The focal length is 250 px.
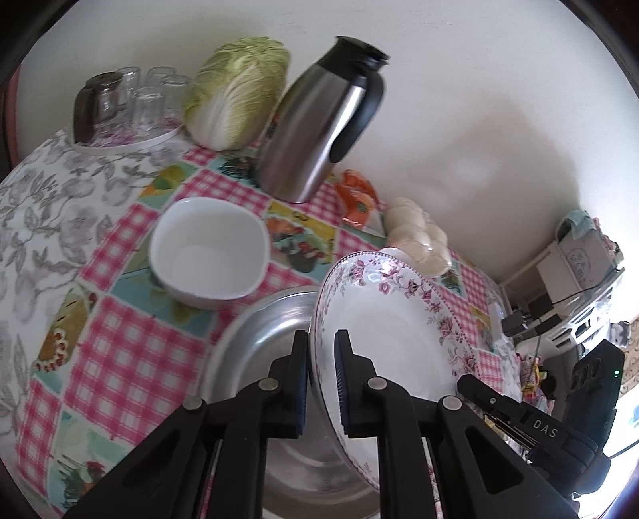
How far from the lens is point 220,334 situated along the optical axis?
0.225 meters

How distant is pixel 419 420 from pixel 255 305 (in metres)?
0.156

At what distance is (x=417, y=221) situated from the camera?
0.412 metres

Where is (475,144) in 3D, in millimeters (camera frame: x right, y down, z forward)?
(363, -301, 422)

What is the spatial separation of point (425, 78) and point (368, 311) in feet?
1.577

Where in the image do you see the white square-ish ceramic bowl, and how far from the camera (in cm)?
[208, 252], 26.2 cm

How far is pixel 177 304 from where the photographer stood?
217 millimetres

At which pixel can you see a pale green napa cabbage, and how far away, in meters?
(236, 104), 0.275 meters

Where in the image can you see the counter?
[100,351]

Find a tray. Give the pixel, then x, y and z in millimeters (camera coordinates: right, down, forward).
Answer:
(141, 143), at (-291, -215, 281)

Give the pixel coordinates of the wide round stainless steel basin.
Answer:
[264,339]

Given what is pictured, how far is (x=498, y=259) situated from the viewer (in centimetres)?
67.4

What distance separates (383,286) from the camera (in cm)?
19.6

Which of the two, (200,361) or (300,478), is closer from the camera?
(300,478)

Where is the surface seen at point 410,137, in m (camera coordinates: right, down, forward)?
(0.199, -0.298, 0.446)

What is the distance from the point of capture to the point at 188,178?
305 millimetres

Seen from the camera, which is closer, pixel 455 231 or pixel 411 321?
pixel 411 321

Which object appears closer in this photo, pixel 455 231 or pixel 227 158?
pixel 227 158

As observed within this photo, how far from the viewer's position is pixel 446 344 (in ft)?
0.664

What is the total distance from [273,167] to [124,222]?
0.742ft

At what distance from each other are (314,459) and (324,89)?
0.410 m

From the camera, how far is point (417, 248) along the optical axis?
15.61 inches
